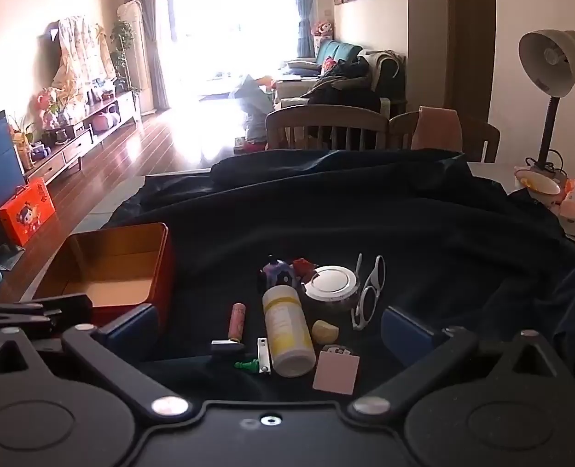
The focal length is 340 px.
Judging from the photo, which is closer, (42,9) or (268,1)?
(42,9)

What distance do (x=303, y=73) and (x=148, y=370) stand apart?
160.96 inches

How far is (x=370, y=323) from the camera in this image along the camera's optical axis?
0.406 meters

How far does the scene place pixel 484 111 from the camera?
219.3cm

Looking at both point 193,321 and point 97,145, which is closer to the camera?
point 193,321

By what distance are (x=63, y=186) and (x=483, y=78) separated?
12.073 ft

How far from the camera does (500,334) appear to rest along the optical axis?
1.156 feet

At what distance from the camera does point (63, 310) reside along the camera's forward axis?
14.3cm

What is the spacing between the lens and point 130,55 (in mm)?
3924

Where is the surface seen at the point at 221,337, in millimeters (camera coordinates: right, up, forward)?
(-80, -127, 401)

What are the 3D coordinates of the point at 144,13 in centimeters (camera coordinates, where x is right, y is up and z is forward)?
(-199.8, 313.1, 383.7)

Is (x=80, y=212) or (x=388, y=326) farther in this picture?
(x=80, y=212)

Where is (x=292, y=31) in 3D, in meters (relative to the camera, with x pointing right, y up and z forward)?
(0.093, 2.949, 4.404)

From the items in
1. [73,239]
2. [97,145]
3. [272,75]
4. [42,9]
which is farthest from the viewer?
[272,75]

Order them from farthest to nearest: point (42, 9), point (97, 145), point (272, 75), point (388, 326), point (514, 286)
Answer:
point (272, 75) → point (97, 145) → point (42, 9) → point (514, 286) → point (388, 326)

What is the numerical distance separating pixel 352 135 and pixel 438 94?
4.377 ft

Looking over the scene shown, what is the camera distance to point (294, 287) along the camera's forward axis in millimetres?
431

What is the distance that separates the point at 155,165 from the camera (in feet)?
9.865

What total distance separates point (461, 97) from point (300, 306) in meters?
2.402

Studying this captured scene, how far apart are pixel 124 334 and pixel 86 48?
14.288 ft

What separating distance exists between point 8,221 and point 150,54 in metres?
3.452

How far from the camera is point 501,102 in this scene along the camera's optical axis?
1111 mm

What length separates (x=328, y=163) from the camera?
688 millimetres
